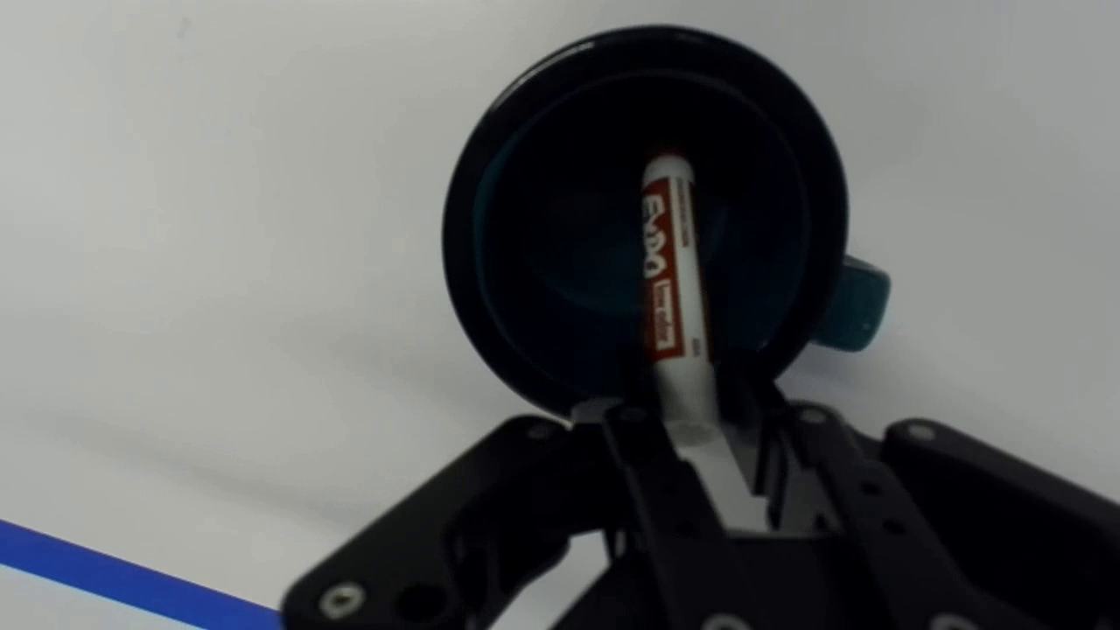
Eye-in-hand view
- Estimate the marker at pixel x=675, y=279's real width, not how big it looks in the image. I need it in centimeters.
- 1.5 centimeters
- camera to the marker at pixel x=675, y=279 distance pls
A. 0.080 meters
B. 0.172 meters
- B. 0.172 meters
